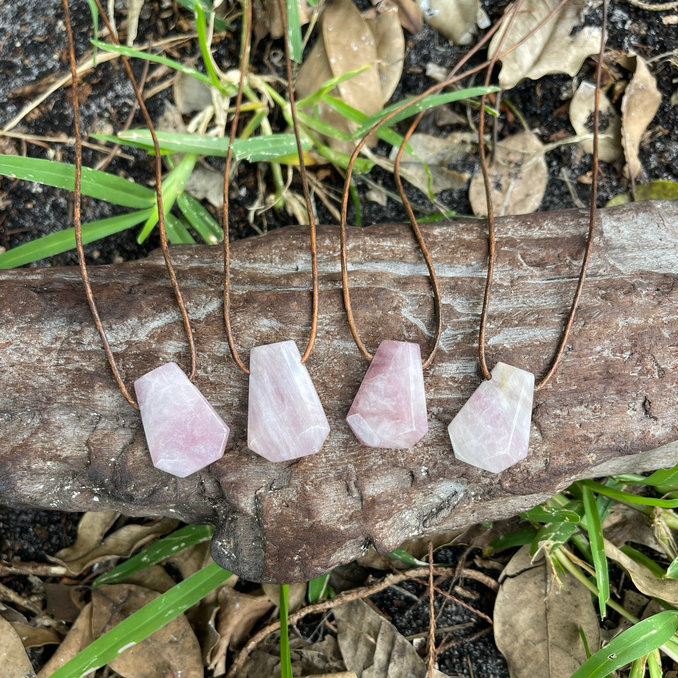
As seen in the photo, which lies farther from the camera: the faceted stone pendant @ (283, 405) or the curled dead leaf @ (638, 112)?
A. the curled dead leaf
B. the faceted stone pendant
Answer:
A
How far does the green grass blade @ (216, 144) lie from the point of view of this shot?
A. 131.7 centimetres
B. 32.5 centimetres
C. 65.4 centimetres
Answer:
B
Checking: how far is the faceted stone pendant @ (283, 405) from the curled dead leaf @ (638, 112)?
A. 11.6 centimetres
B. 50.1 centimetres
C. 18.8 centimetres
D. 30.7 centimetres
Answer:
C
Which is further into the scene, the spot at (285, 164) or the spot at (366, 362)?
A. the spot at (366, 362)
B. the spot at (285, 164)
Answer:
B
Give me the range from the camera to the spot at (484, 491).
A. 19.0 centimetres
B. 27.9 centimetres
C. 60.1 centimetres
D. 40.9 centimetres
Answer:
B
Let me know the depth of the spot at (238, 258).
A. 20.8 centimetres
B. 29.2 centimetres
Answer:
B
